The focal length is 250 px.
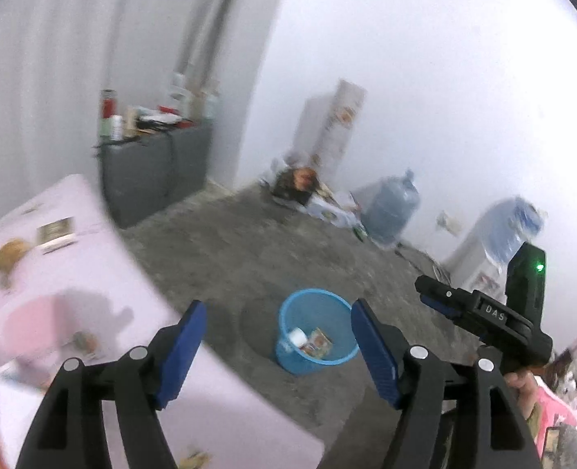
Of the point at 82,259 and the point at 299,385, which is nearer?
the point at 82,259

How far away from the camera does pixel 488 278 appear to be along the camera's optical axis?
1116 mm

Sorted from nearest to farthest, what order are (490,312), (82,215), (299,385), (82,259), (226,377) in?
(490,312), (226,377), (82,259), (82,215), (299,385)

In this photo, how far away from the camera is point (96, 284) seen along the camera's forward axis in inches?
10.95

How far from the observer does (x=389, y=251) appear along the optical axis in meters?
1.43

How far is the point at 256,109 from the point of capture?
116.4cm

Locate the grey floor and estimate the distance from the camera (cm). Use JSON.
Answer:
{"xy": [237, 246], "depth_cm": 109.9}

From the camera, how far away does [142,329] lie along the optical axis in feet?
0.86

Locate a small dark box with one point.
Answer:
[55,232]

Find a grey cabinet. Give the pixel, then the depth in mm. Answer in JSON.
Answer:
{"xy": [155, 169], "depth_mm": 937}

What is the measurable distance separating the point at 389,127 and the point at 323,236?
76.0 cm

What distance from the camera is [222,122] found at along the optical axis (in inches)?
47.54

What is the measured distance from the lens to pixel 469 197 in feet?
4.06

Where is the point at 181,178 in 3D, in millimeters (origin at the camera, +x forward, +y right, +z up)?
(1122, -517, 275)

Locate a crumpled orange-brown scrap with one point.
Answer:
(12, 254)

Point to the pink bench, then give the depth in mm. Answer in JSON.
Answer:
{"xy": [73, 267], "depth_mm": 280}

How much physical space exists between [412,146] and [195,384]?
1511 mm

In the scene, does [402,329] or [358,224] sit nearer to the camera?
[402,329]

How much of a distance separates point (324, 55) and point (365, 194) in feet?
3.11

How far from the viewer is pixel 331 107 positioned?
1277 millimetres

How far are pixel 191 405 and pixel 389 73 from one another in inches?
63.60

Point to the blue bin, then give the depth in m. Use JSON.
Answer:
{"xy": [315, 365], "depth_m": 0.594}

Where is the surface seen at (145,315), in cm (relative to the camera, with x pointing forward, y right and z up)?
(27.8, -18.7, -10.6)
